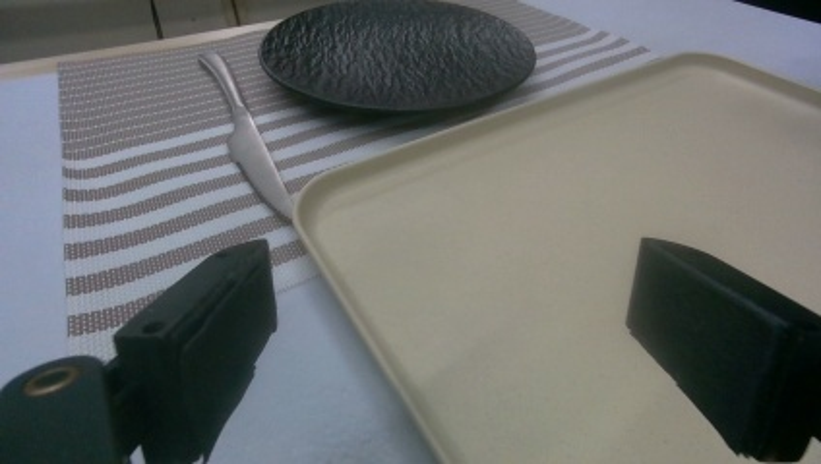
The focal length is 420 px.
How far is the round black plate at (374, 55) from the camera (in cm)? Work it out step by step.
Physical size ≈ 20.0 cm
Opposite edges: (260, 56), (533, 56)
Apparent size = 533 - 260 = 273 px
Distance from the camera = focal length × physical size / apparent size = 420 × 20.0 / 273 = 30.8 cm
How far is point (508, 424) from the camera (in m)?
0.149
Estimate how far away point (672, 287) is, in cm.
8.1
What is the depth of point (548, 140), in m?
0.269
